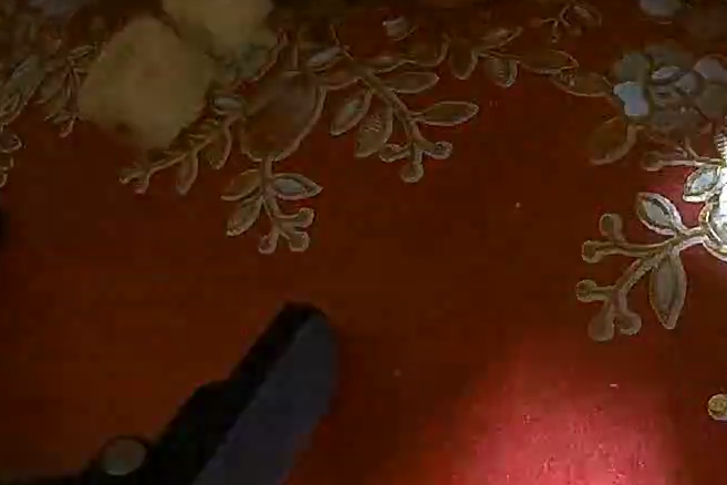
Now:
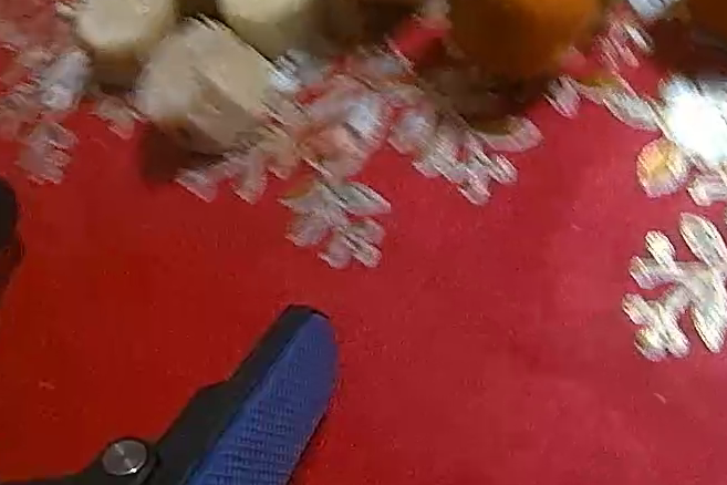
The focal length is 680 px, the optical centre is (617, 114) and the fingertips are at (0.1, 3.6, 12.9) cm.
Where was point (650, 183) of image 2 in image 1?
[597, 157]
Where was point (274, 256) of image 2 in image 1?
[211, 246]
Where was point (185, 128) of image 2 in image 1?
[125, 126]
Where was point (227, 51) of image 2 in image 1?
[167, 50]
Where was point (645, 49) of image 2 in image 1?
[591, 22]
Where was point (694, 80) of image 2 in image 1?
[643, 51]
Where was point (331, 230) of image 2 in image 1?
[262, 217]
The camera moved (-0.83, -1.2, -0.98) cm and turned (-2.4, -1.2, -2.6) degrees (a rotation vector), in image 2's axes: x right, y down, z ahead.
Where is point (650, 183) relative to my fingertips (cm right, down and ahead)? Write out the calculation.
Match in image 1: (597, 157)
Lens distortion: small
Without the rotation = (597, 157) rotated by (2.4, 1.2, 2.6) degrees = (610, 128)
Parallax in y = 128 - 183 = -55 px
Pixels from centre = 128 - 114 = 14 px
Depth = (focal length * move down - pixels from centre * move ahead) / parallax = (680 * (-1.2) - 14 * (-0.98)) / (-55) = (-816 - (-13.72)) / (-55) = -802.28 / (-55) = 14.6 cm
Right of the camera = (x - centre x) * depth / focal length = (650 - 617) * 14.6 / 680 = 0.7 cm
Down from the camera = (y - centre y) * depth / focal length = (183 - 114) * 14.6 / 680 = 1.5 cm
From the fingertips = (right, down, depth) - fingertips = (0.7, 1.5, 14.6) - (0.1, 3.6, 12.9) = (0.6, -2.1, 1.7) cm
Between the fingers? no
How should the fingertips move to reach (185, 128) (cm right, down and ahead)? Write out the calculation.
Match in image 1: (125, 126)
Lens distortion: too large to triangulate
Depth: about 13.7 cm
Right of the camera: about -10.2 cm
Down from the camera: about 0.3 cm
From the fingertips = (right, down, depth) - fingertips = (-10.2, 0.3, 13.7) - (0.1, 3.6, 12.9) = (-10.3, -3.3, 0.8) cm
Between the fingers? no
